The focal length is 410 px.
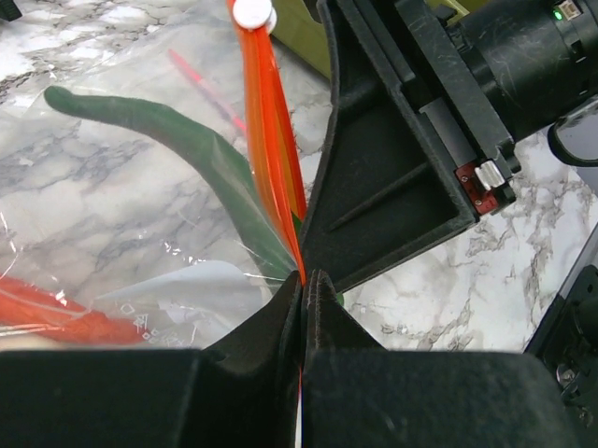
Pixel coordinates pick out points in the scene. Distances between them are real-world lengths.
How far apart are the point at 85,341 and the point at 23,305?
4.3 cm

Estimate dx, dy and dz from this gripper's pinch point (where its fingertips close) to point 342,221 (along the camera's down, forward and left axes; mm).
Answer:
(-21, 6, -14)

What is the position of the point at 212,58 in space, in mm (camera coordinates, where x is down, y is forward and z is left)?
(-170, 423, 88)

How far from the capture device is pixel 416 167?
138 mm

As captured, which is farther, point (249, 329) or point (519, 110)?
point (519, 110)

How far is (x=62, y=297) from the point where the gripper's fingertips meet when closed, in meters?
0.21

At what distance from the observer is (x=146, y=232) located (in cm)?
31.9

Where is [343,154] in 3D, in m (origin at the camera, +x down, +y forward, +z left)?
(-0.027, 0.156, -0.017)

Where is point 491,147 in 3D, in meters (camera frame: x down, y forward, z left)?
(-0.025, 0.128, -0.063)

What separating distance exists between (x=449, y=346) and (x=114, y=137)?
13.96 inches

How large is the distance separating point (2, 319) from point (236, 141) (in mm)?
225

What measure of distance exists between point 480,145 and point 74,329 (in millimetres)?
267

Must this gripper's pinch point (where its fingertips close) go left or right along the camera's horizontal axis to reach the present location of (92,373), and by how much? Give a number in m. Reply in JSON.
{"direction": "left", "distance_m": 0.020}

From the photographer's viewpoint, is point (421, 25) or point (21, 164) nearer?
point (421, 25)

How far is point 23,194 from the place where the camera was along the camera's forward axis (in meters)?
0.30

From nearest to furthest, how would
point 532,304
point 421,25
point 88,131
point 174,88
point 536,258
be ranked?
point 421,25
point 88,131
point 174,88
point 532,304
point 536,258

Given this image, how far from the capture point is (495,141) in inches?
5.05

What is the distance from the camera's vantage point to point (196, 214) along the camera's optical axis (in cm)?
34.1

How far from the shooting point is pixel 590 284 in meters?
0.50

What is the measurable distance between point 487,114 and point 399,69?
33 mm

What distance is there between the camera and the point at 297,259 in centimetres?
15.4

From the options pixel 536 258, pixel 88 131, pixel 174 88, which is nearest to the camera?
pixel 88 131

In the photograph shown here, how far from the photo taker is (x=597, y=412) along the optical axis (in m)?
0.41

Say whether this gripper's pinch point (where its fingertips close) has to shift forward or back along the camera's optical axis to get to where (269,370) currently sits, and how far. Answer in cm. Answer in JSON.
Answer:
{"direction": "back", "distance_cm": 8.6}

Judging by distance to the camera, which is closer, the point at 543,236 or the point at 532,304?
the point at 532,304

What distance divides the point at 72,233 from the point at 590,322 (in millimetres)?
521

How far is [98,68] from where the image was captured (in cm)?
36.5
